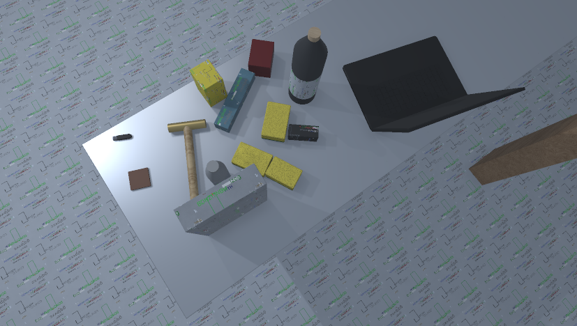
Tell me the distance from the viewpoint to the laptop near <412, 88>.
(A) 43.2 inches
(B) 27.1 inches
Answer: (A)
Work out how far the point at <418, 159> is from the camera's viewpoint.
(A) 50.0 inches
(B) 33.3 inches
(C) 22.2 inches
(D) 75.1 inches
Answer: (D)
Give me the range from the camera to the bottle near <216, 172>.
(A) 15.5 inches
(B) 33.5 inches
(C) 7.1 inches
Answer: (B)
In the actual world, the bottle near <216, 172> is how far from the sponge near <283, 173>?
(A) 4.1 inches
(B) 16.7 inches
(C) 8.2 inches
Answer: (C)
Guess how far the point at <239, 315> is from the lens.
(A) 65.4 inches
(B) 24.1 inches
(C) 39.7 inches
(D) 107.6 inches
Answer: (A)
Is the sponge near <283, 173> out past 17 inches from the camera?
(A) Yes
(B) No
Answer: (A)
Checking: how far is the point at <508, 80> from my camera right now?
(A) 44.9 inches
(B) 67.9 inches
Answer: (A)
